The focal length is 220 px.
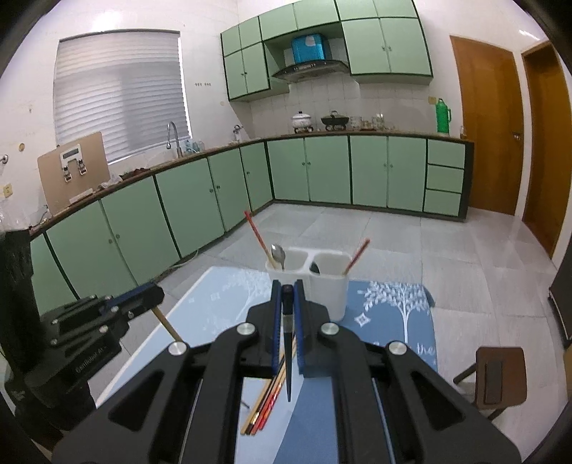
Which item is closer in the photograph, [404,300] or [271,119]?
[404,300]

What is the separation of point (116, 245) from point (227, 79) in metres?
2.320

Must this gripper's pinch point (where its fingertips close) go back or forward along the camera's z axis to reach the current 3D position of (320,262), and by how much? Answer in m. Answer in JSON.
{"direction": "forward", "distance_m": 0.269}

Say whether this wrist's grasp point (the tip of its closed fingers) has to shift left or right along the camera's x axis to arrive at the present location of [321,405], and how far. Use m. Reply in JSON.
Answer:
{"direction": "right", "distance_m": 0.052}

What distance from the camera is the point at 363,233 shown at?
1712mm

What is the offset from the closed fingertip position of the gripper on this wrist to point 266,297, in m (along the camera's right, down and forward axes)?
(-0.047, 0.111, 0.362)

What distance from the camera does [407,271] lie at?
1214 millimetres

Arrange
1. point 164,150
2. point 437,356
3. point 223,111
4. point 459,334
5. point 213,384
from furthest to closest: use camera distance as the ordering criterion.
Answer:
1. point 223,111
2. point 164,150
3. point 459,334
4. point 437,356
5. point 213,384

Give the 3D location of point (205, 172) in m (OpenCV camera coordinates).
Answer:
(-0.656, -0.493, 1.643)

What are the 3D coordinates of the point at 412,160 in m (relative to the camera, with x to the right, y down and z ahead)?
(1.111, -0.642, 1.630)

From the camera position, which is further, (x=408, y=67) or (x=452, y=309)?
(x=408, y=67)

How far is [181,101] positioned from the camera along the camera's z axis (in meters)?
1.820

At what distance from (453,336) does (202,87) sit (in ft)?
10.050

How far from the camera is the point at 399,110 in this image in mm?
1879

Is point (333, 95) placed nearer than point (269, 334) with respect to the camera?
No

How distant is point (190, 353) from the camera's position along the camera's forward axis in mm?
62

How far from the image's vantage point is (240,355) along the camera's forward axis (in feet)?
0.217

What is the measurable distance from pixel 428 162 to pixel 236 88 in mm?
2274

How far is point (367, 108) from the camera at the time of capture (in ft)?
6.728

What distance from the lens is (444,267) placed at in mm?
1163

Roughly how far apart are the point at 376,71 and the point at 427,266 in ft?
5.589

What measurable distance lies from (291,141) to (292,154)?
136mm

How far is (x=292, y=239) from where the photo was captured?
5.815ft

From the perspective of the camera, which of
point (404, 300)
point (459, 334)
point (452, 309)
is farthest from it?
point (452, 309)

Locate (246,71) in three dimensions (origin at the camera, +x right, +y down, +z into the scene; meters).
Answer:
(-0.480, -1.912, 2.036)

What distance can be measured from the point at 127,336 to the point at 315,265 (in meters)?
1.289

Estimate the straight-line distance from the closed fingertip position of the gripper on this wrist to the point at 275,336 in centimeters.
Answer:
5.3
